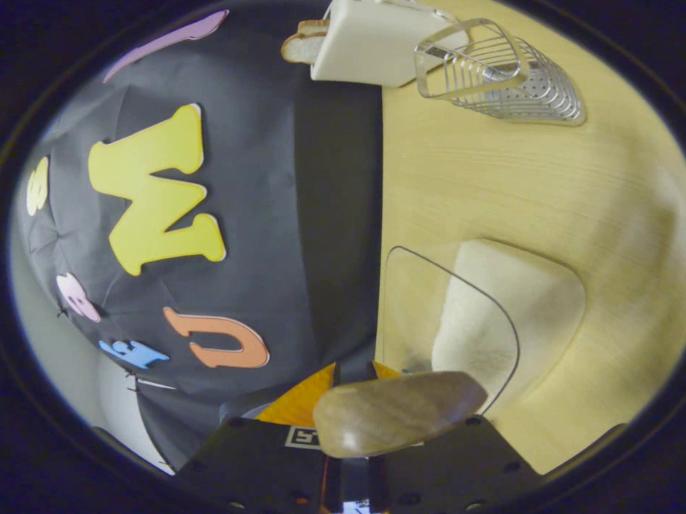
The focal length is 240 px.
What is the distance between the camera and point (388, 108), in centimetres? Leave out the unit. 39.7
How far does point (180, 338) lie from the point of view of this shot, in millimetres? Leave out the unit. 535
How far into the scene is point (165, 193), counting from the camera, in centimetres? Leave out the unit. 32.9
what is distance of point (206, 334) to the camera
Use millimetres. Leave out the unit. 542
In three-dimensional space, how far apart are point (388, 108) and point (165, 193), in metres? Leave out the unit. 0.464
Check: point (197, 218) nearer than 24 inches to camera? yes
